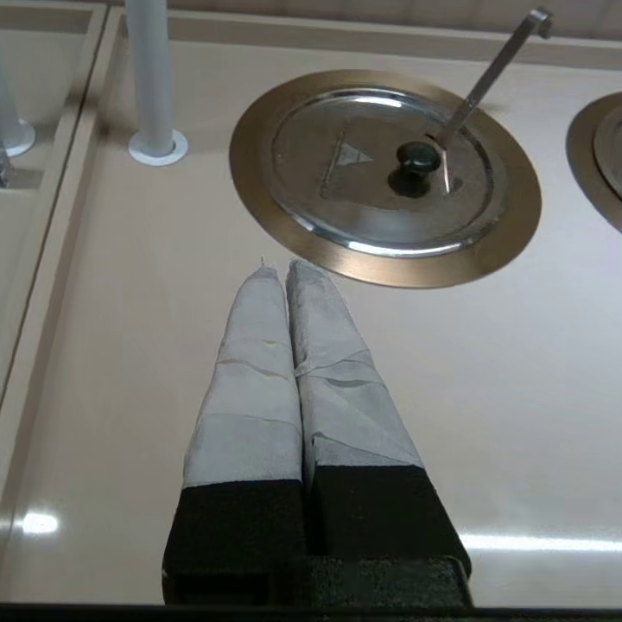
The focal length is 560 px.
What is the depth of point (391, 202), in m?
0.517
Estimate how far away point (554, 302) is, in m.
0.469
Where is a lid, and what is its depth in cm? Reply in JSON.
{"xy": [323, 132], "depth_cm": 57.2}
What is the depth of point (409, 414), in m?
0.411
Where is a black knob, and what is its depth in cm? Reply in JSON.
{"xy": [419, 158], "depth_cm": 51.9}
